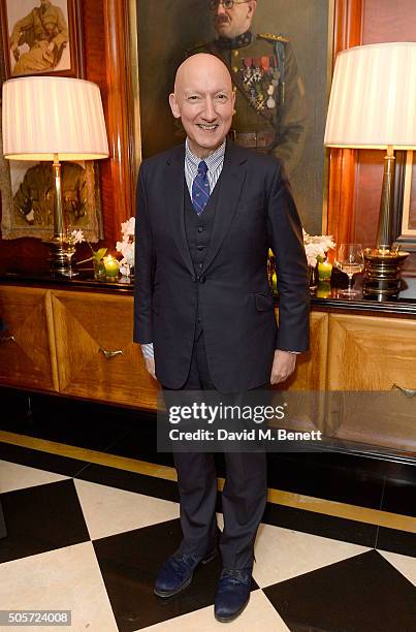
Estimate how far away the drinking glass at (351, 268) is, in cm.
223.2
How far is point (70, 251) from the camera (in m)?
2.723
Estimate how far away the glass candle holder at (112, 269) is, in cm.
260.9
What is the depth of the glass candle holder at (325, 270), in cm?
236.3
